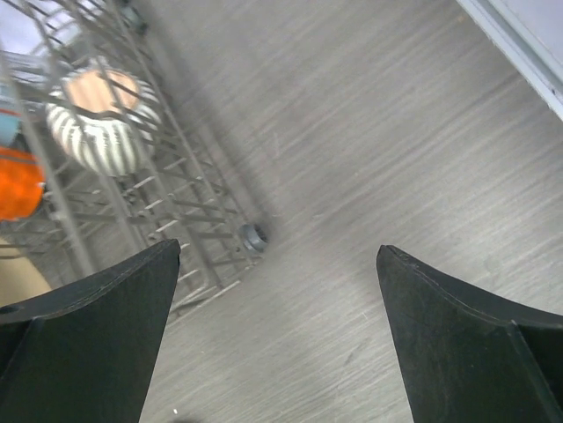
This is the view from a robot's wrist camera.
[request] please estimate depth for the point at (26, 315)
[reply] 0.069 m
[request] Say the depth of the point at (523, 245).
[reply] 0.320 m
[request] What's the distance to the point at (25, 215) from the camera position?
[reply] 0.434 m
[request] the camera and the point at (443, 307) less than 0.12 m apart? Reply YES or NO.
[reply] YES
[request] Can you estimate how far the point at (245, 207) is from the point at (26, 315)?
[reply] 0.330 m
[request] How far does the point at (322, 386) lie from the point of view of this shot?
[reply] 0.363 m
